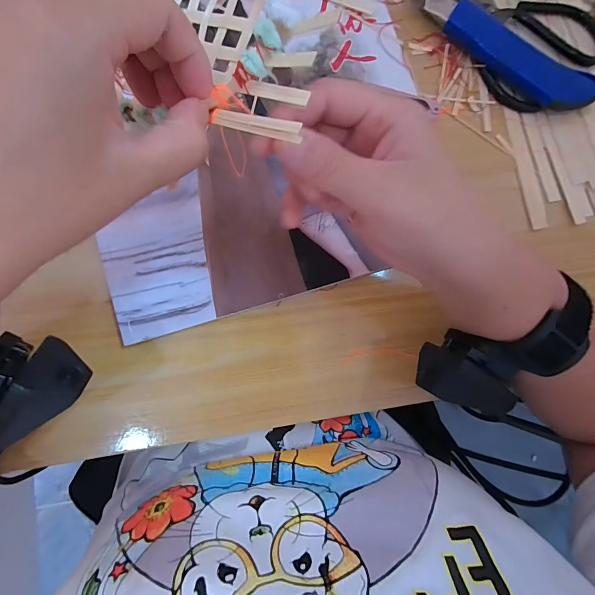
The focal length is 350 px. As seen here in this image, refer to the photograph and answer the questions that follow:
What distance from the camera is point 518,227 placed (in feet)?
1.014

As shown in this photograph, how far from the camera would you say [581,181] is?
0.313 metres

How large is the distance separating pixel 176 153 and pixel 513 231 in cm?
29.3

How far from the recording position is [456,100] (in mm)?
308

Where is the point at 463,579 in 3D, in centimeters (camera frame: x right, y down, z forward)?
(8.0, 13.6, 17.6)

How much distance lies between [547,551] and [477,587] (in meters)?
0.047

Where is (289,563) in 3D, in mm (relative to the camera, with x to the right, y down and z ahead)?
(-4, 131, 176)

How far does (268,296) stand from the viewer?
270 mm

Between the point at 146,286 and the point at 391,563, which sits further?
the point at 146,286

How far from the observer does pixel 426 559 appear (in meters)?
0.179

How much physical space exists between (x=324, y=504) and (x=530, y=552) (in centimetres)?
10.5

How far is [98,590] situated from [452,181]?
0.848ft

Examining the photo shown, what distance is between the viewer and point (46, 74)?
92 mm

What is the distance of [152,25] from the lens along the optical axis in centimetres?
11.4

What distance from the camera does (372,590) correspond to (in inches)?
6.48

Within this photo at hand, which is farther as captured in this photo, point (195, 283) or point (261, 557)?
point (195, 283)

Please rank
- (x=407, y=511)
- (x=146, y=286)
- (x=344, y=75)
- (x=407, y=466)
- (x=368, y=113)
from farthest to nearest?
1. (x=344, y=75)
2. (x=146, y=286)
3. (x=407, y=466)
4. (x=407, y=511)
5. (x=368, y=113)

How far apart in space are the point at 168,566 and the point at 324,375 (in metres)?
0.152

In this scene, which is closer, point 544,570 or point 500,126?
point 544,570

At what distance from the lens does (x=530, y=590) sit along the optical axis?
172 millimetres

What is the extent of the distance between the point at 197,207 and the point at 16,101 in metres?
0.180

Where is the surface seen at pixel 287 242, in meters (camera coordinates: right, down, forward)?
(-0.008, -0.044, 0.274)

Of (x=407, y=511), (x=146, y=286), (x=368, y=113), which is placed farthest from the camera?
(x=146, y=286)
